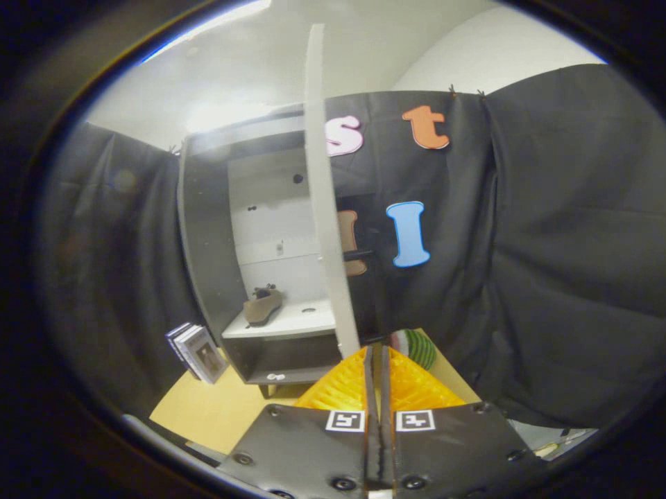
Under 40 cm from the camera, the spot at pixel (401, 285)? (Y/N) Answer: N
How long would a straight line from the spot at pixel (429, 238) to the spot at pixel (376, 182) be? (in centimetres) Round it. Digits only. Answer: 35
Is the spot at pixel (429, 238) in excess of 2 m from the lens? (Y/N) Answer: N
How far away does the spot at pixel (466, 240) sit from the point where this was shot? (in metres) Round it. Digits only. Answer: 0.84
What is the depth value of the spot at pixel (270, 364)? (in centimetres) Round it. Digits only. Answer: 65
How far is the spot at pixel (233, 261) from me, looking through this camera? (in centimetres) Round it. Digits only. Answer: 76
